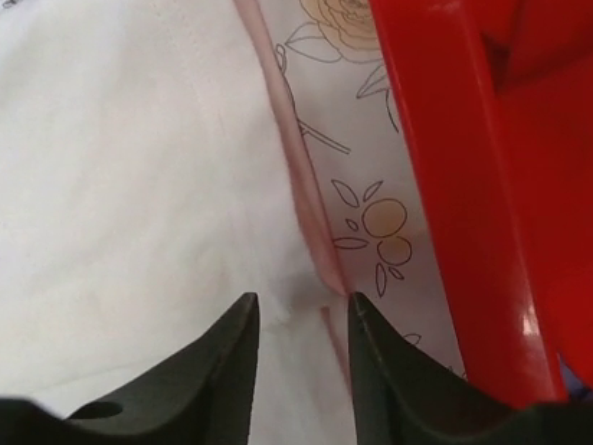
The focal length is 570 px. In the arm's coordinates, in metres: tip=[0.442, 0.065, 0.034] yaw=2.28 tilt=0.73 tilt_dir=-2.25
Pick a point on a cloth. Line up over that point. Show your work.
Cloth: at (65, 198)
Where the gripper would land: (310, 291)
Gap right in the image ~ -0.075 m
Gap up in the image ~ 0.026 m
Image right, in the arm's axes = (cos(yaw), sin(yaw)) = (cos(2.28), sin(2.28)) = (-0.651, 0.759)
Image up, in the arm's axes = (-sin(yaw), cos(yaw)) = (-0.759, -0.651)
Move = gap right * image right + gap up * image up = -0.075 * (-0.651, 0.759) + 0.026 * (-0.759, -0.651) = (0.029, -0.074) m
Goal = tip + move = (0.442, 0.065) + (0.029, -0.074) = (0.471, -0.009) m
Length of the move = sqrt(0.029**2 + (-0.074)**2) = 0.079 m
Lined up already (within 0.02 m)? 0.079 >= 0.02, so no
